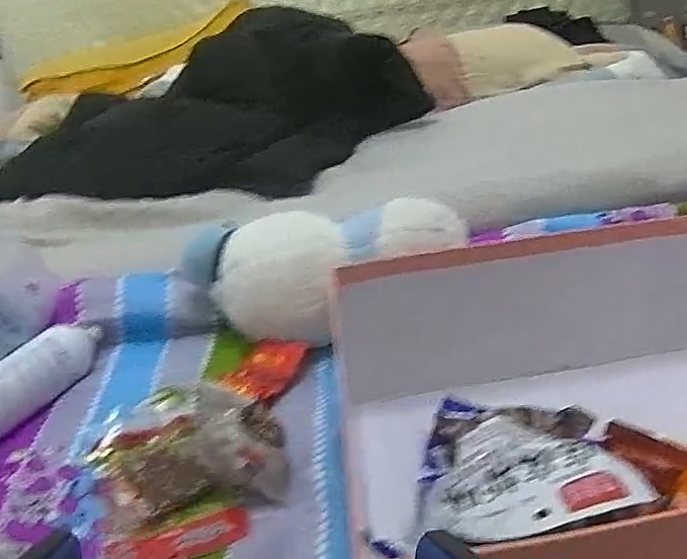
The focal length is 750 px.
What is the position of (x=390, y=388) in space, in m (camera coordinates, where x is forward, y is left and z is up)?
(0.586, -0.037, -0.085)

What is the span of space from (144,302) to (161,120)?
34.3 cm

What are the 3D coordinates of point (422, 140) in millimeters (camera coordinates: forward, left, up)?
(1051, -114, 198)

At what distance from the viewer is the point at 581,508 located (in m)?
0.344

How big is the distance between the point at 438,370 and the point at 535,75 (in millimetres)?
911

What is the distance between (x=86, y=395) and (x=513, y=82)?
39.11 inches

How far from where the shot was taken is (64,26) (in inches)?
76.96

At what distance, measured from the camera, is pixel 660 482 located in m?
0.394

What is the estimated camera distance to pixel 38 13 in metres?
1.946

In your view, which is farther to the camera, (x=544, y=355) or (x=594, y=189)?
(x=594, y=189)

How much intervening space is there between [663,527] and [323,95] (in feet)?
3.036

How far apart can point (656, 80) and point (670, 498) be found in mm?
935

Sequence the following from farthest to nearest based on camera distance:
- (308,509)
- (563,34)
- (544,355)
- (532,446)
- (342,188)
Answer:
1. (563,34)
2. (342,188)
3. (544,355)
4. (308,509)
5. (532,446)

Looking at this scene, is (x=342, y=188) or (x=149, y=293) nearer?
(x=149, y=293)

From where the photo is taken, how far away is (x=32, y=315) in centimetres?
69.1

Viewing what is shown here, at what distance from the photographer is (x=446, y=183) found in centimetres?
84.3

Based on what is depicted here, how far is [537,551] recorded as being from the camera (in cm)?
26.0

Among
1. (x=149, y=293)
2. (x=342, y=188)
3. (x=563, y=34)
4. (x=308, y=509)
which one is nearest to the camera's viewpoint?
(x=308, y=509)

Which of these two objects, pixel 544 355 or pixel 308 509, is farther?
pixel 544 355

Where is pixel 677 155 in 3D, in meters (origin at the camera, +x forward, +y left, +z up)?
(0.837, -0.405, 0.156)

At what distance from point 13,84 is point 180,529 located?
1908mm

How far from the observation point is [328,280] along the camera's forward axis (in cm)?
64.7

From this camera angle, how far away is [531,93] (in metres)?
1.138
